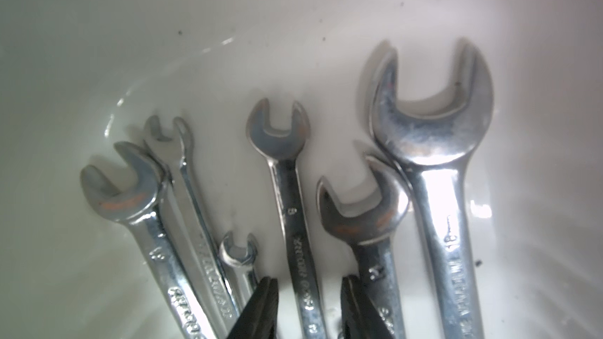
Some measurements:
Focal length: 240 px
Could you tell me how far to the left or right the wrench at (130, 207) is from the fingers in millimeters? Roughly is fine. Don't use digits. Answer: Left by sixty-five millimetres.
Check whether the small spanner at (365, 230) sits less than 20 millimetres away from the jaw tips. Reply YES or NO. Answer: NO.
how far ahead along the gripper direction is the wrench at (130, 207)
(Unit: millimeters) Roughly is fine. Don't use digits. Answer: Five millimetres.
